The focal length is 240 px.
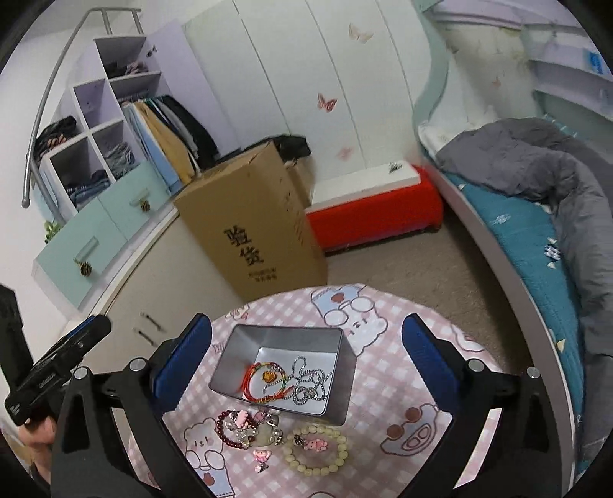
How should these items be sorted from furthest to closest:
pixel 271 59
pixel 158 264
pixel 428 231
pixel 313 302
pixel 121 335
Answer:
pixel 428 231
pixel 271 59
pixel 158 264
pixel 121 335
pixel 313 302

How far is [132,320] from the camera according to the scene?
0.634m

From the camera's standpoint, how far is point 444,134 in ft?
3.571

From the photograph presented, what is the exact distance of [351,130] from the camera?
1298 mm

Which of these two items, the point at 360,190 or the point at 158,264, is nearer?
the point at 158,264

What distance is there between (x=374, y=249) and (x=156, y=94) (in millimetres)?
1761

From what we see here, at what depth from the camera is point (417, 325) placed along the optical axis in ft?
0.303

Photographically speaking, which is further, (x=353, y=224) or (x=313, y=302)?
(x=353, y=224)

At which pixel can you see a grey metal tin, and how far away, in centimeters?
(337,367), 19.8 centimeters

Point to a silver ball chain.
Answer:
(308, 382)

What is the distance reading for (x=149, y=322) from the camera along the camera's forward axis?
698mm

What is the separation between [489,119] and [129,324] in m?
2.107

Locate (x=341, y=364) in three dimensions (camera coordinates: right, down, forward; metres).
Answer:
(0.034, 0.110, 0.205)

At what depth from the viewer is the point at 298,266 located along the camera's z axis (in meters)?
1.094

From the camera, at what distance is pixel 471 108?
1.034m

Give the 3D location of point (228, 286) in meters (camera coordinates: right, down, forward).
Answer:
(-0.411, 0.194, 1.207)

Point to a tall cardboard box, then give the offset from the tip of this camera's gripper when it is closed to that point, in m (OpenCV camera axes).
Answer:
[252,226], offset (-0.219, -0.132, 0.826)

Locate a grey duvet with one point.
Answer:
(536, 172)

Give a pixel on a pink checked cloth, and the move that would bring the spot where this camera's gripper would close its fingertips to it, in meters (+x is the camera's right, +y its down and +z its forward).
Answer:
[383,386], offset (0.083, 0.112, 0.087)

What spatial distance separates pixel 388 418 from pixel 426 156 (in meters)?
1.395

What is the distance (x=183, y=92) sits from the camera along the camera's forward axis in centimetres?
108.9

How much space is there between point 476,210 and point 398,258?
1.931ft

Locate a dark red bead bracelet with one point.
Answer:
(230,425)
